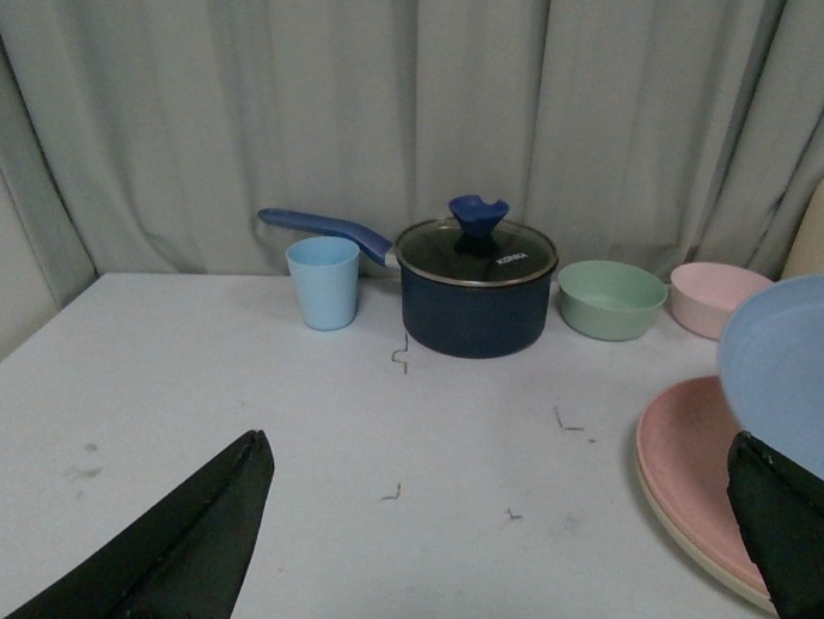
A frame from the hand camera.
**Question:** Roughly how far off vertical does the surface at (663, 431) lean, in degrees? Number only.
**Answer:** 57

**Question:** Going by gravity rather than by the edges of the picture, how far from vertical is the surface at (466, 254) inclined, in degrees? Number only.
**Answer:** 82

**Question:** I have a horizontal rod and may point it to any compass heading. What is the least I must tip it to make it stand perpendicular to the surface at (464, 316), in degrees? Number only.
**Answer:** 9

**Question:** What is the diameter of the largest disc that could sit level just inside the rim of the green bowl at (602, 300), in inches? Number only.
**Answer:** 4

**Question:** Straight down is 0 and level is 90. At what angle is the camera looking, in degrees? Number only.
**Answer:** 61

